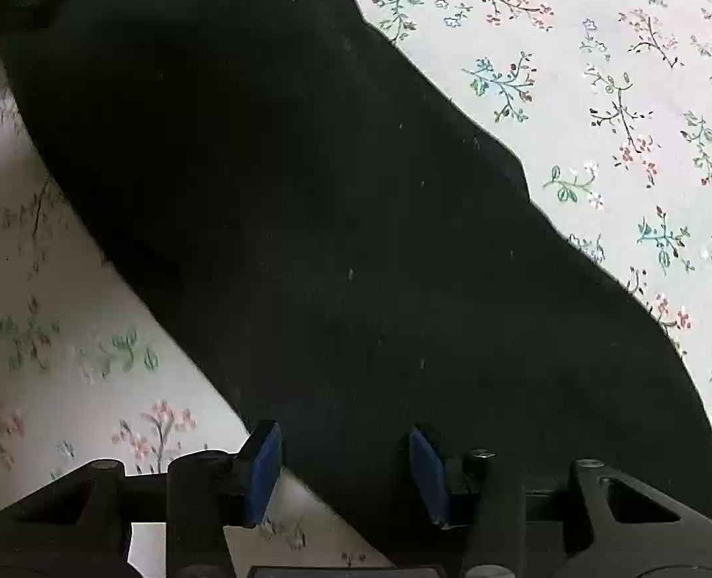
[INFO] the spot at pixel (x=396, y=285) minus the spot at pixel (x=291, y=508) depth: 3.0 cm
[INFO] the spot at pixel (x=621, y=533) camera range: 5.9 cm
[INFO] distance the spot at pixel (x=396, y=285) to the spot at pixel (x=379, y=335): 1.9 cm
